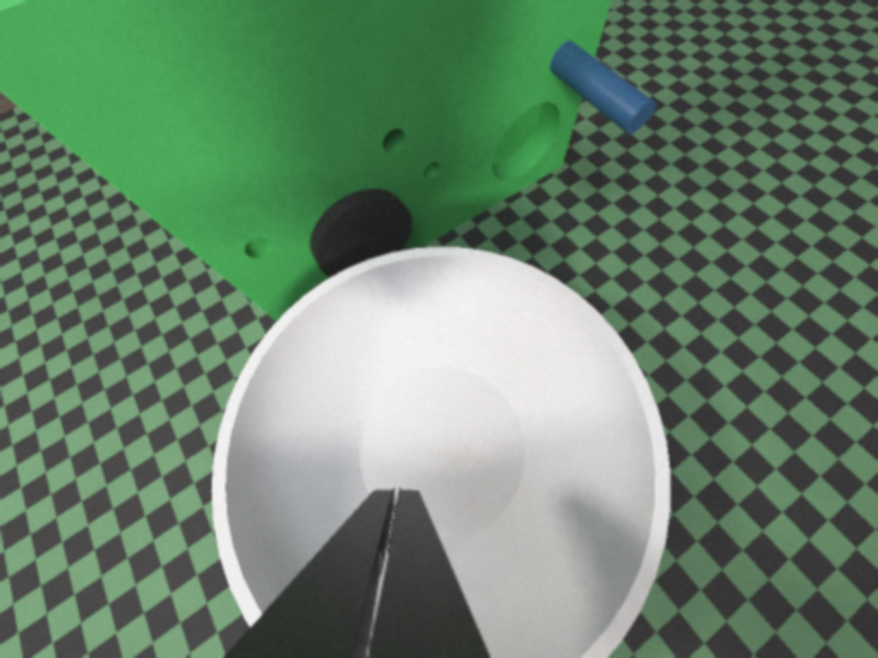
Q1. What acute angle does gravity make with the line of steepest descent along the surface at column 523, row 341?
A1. around 47 deg

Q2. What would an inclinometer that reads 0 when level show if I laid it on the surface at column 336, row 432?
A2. around 29 deg

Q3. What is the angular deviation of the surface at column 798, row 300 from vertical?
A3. around 90 deg

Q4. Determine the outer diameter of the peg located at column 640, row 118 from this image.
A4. around 1.4 cm

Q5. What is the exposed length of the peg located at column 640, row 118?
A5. around 4.9 cm

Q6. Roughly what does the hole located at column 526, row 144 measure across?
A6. around 4.6 cm

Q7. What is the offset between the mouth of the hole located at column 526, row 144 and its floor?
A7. around 1.6 cm

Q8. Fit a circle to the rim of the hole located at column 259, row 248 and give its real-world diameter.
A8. around 1.2 cm

